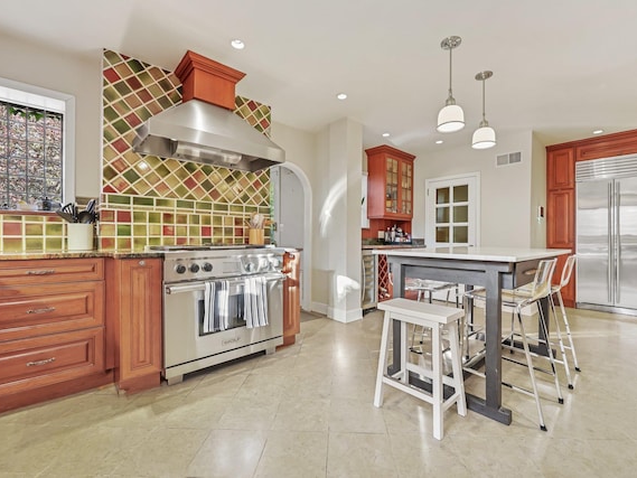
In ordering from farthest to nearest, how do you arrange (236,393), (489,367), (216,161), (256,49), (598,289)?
(598,289), (216,161), (256,49), (236,393), (489,367)

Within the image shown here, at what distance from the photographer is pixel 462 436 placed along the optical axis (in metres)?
1.51

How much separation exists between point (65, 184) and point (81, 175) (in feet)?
0.43

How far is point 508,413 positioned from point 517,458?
0.94ft

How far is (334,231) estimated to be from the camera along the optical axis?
12.3 feet

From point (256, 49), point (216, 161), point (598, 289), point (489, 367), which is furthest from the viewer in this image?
point (598, 289)

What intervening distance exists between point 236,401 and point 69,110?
2.59 metres

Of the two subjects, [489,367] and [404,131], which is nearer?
[489,367]

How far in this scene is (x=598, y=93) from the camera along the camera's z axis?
9.50ft

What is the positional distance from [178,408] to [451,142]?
15.4 feet

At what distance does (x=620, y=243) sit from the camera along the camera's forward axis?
12.8ft

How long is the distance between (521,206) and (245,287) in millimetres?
3806

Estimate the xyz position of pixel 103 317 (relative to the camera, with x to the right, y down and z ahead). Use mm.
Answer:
(-1415, 519, 2037)

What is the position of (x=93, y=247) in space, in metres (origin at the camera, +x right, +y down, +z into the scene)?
(-1.77, 0.07, 2.44)

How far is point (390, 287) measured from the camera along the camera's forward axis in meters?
4.41

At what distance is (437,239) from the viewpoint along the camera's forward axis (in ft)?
16.7

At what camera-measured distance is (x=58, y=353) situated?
6.22ft

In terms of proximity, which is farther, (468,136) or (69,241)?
(468,136)

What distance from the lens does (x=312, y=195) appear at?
4.09 m

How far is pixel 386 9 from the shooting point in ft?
6.28

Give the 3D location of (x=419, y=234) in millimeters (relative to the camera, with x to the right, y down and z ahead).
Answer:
(1835, -80, 5313)

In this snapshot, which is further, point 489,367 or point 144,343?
point 144,343

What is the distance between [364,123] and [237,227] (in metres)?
2.09
